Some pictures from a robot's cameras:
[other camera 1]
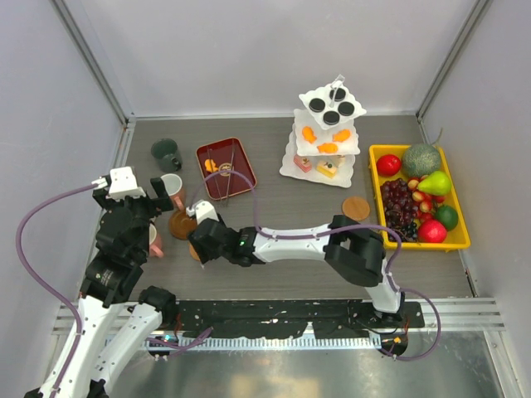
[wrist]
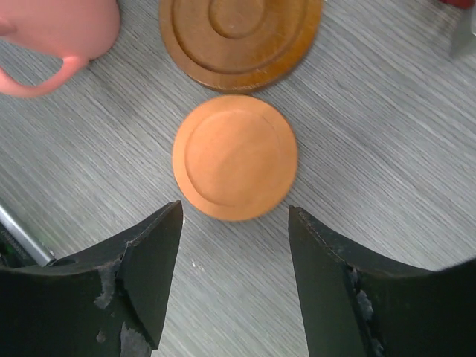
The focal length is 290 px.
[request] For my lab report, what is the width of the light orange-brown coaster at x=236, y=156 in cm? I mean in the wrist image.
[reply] 8.7
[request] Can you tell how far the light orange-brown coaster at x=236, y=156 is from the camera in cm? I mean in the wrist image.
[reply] 19.8
